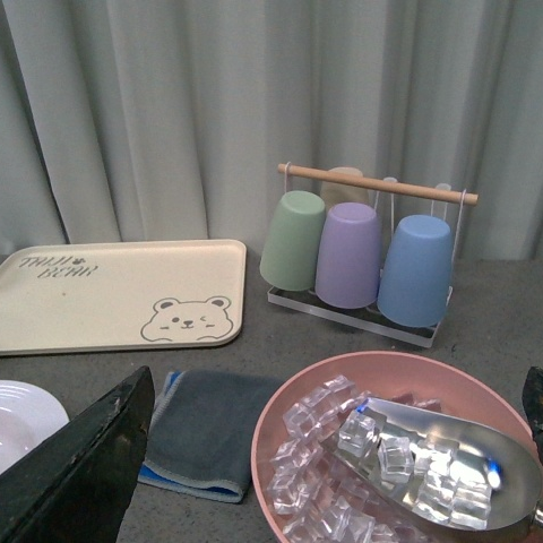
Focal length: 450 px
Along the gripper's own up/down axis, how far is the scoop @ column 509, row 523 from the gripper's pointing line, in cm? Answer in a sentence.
That's 18.4 cm down, gripper frame.
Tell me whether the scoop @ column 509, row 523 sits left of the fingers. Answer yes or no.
no
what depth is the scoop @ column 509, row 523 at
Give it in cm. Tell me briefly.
Somewhere near 25.9 cm.
